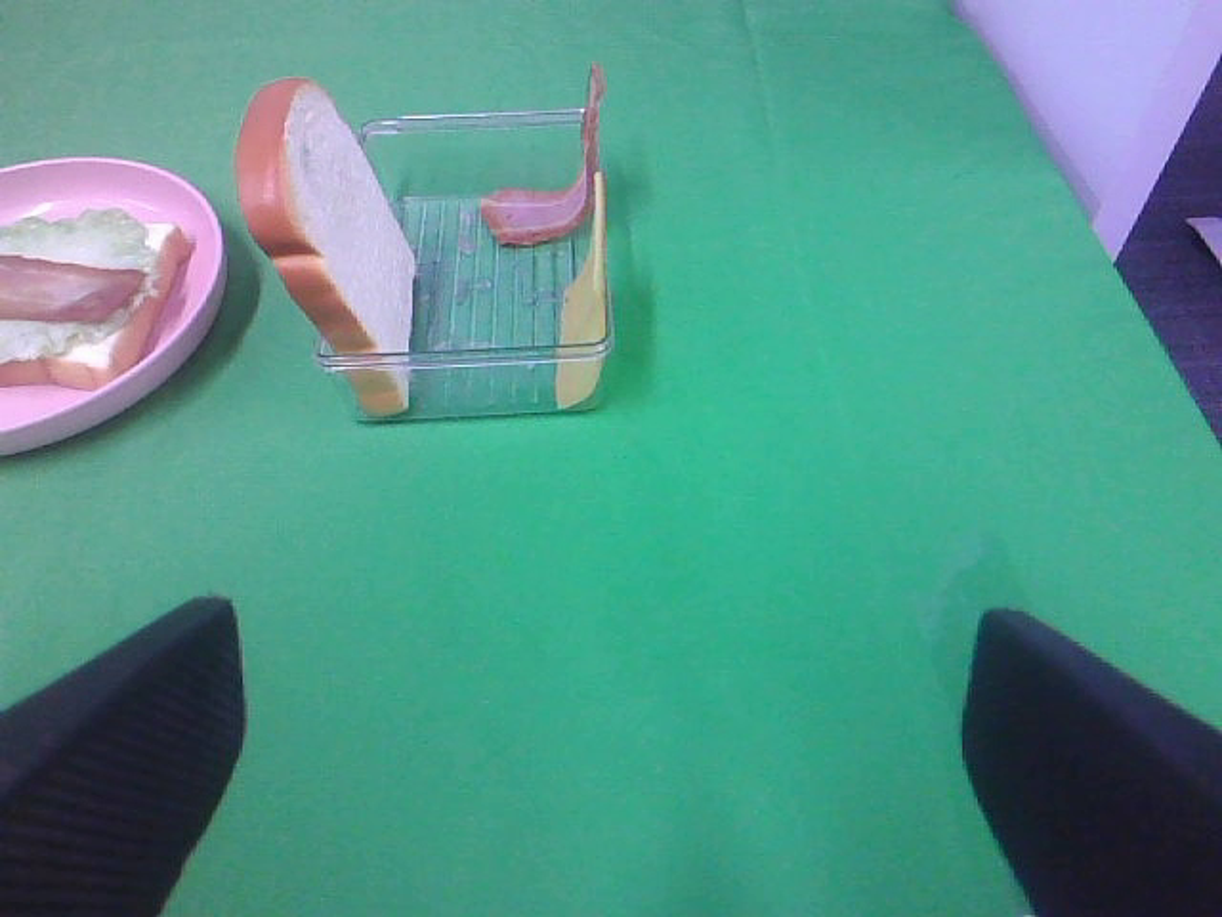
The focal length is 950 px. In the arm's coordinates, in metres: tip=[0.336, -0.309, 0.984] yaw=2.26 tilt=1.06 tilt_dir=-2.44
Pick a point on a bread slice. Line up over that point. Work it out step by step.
Bread slice: pixel (312, 199)
Where the gripper would land: below the image
Error right in the image ≈ -0.118 m
Error up in the image ≈ 0.268 m
Image right, in the arm's axes = (cos(yaw), sin(yaw)) = (cos(2.26), sin(2.26)) = (-0.636, 0.772)
Image up, in the arm's axes = (-sin(yaw), cos(yaw)) = (-0.772, -0.636)
Move = error right * image right + error up * image up = -0.118 * (-0.636, 0.772) + 0.268 * (-0.772, -0.636) = (-0.132, -0.262) m
Goal = tip + move = (0.336, -0.309) + (-0.132, -0.262) = (0.204, -0.571) m
Distance to move = sqrt((-0.132)^2 + (-0.262)^2) = 0.293 m
Lined up already (within 0.02 m)? 0.293 >= 0.02, so no
